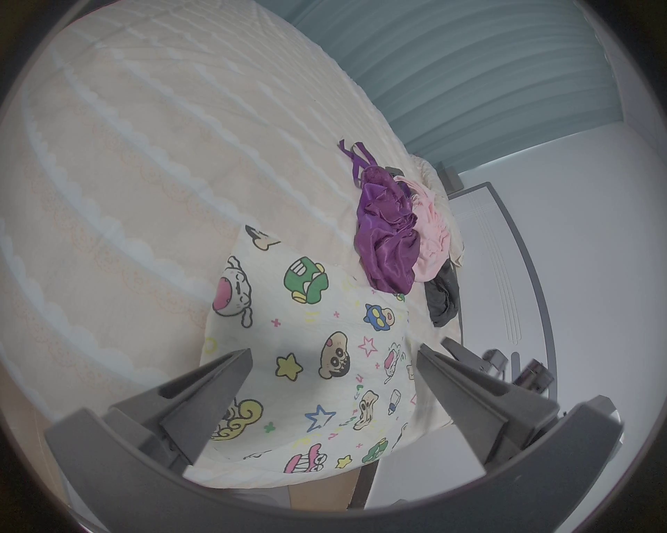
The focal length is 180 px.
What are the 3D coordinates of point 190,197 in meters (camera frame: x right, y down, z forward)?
(-0.125, -0.060, 0.126)

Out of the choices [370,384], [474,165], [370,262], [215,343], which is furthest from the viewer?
[474,165]

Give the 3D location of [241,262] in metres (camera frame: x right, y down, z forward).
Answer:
(-0.078, -0.004, 0.144)

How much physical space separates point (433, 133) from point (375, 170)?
1.33 meters

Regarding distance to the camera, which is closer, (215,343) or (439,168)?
(215,343)

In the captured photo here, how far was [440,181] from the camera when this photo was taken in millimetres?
1082

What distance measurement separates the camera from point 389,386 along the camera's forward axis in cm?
19.7

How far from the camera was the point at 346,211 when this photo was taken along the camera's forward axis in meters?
0.29

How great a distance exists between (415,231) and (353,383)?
1.052ft

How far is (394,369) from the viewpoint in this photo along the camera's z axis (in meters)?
0.21

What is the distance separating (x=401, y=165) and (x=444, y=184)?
87.8cm

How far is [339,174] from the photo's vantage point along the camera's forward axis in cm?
30.3

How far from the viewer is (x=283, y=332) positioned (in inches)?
5.56

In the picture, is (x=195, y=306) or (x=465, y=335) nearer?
(x=195, y=306)

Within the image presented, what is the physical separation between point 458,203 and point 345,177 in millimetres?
1268

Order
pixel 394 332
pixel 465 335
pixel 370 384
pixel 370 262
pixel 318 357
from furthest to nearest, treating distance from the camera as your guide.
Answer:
pixel 465 335 → pixel 370 262 → pixel 394 332 → pixel 370 384 → pixel 318 357

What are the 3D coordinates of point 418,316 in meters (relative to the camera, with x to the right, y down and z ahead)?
(0.210, 0.125, 0.412)

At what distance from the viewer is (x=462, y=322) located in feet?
2.51

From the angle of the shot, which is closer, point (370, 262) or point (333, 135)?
point (370, 262)

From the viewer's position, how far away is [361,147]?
39.3 centimetres

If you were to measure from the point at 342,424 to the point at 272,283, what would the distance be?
0.484ft

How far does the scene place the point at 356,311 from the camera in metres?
0.21

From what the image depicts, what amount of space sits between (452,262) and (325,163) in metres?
0.97
